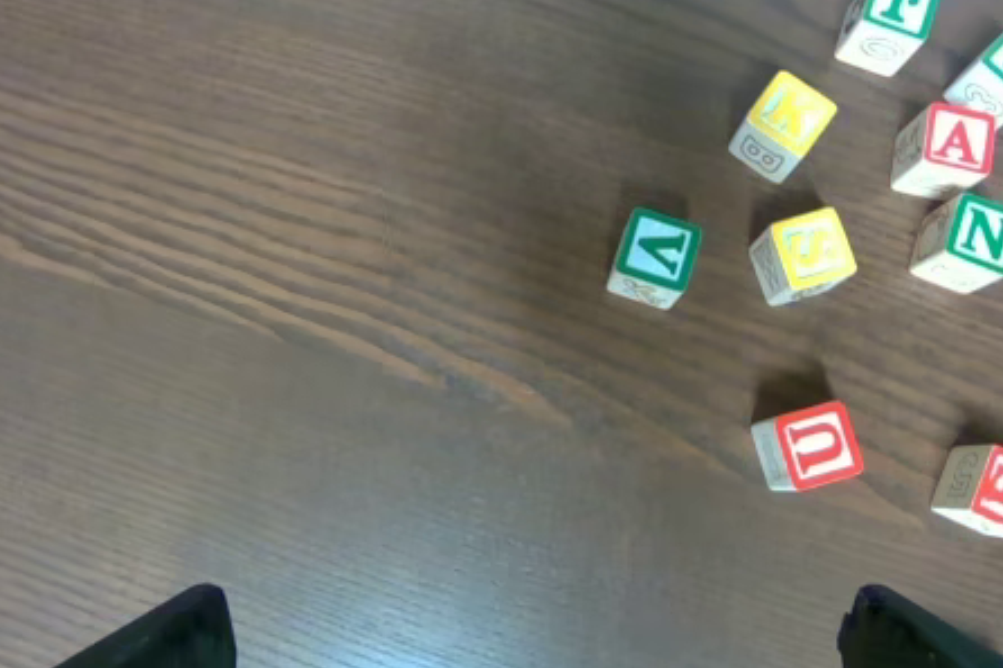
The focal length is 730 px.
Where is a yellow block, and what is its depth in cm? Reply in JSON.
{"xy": [792, 113], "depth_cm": 31.1}
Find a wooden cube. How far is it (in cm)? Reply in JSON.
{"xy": [999, 484], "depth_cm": 28.9}
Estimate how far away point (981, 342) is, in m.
0.329
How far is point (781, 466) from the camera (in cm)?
29.6
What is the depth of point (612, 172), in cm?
33.8
